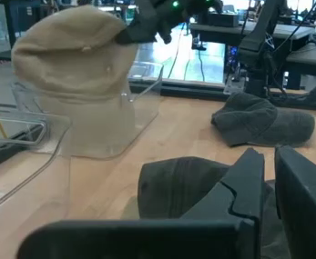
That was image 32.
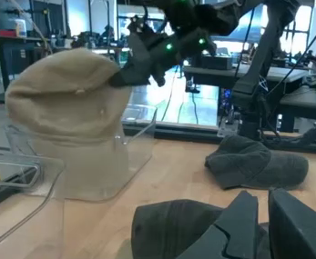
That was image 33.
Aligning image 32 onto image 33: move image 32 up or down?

down

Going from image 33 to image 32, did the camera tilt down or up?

down

